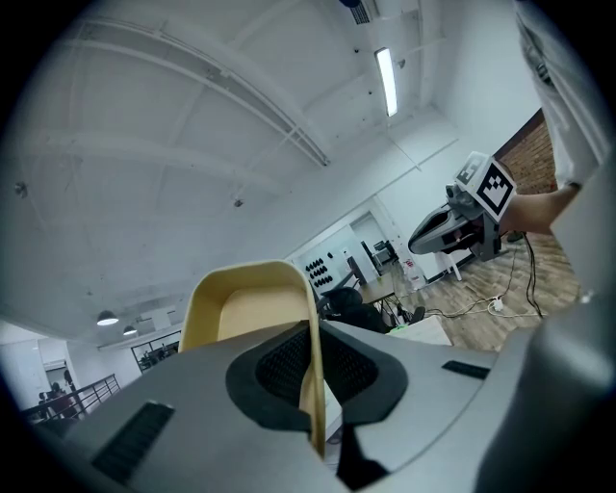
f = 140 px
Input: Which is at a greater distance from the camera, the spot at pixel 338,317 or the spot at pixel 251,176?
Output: Probably the spot at pixel 251,176.
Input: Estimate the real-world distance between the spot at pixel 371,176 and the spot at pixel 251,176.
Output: Around 2.5 metres.
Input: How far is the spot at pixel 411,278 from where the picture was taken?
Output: Maybe 2.8 metres.
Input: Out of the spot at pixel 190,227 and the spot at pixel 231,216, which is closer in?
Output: The spot at pixel 190,227 is closer.
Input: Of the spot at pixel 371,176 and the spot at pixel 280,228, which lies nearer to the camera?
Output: The spot at pixel 371,176 sits closer.
